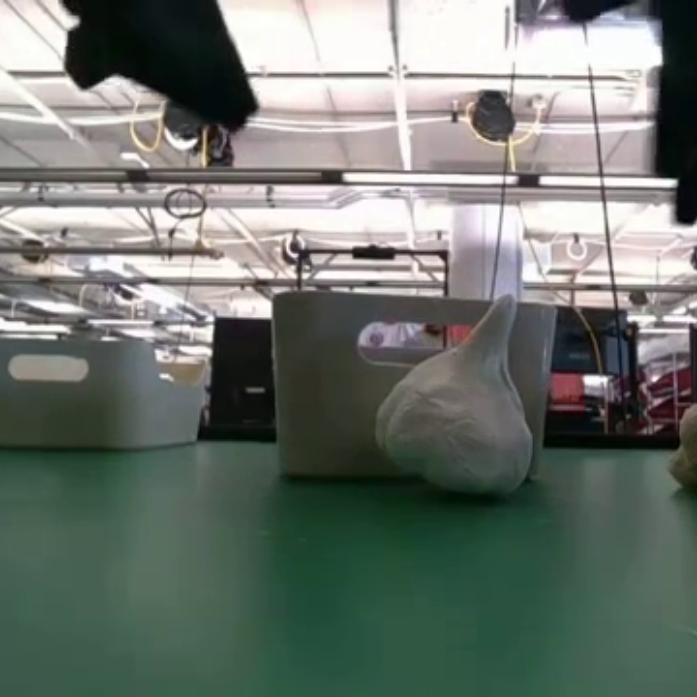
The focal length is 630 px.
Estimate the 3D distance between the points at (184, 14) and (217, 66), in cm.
2.6
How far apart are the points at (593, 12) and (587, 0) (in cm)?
0.9
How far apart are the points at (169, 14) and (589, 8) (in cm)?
19.8
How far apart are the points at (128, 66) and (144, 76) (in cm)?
0.8
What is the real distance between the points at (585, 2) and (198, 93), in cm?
20.2
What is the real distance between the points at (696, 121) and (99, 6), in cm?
29.2
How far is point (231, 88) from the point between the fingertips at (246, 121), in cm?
2.4
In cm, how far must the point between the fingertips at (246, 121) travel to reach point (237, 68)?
2.8
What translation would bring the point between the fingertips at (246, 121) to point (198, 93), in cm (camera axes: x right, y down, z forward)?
-2.6, -1.5, 0.0
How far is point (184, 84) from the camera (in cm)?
33.6
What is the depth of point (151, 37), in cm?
29.4
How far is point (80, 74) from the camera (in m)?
0.36
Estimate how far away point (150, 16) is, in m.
0.28
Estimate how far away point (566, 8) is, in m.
0.30
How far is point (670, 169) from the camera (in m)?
0.23
